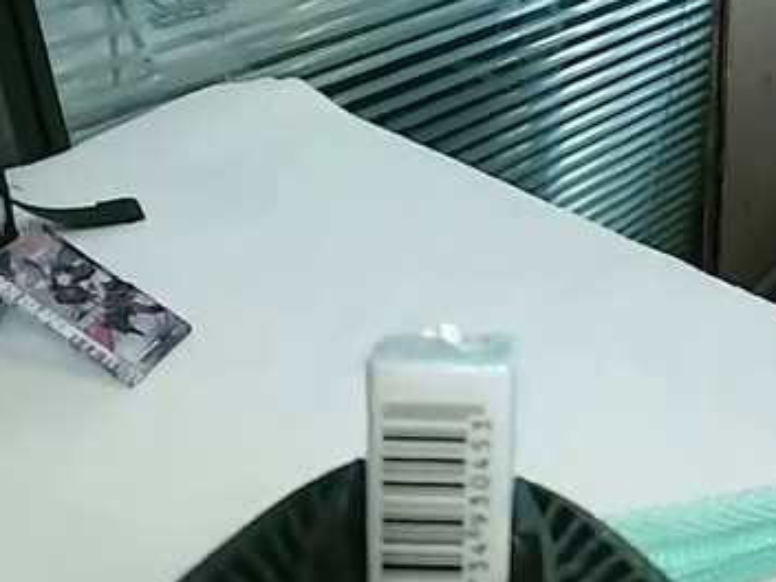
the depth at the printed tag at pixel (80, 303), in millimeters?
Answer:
472
